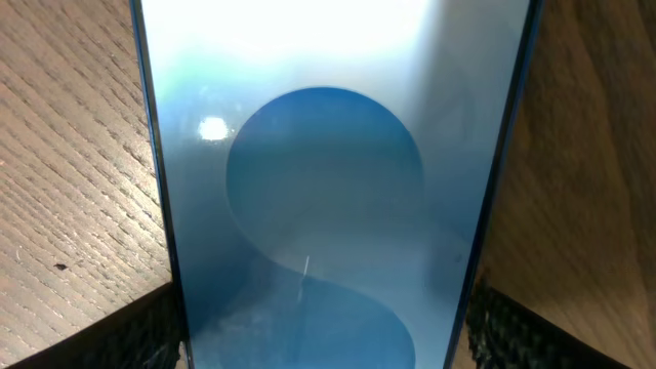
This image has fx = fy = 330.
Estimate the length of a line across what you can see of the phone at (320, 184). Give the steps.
Real size ≈ 8.3 cm
Edges: (159, 184), (494, 184)
Apparent size = 494 − 159 = 335 px
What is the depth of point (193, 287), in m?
0.089
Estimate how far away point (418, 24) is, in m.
0.068
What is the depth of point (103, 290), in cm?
9.7
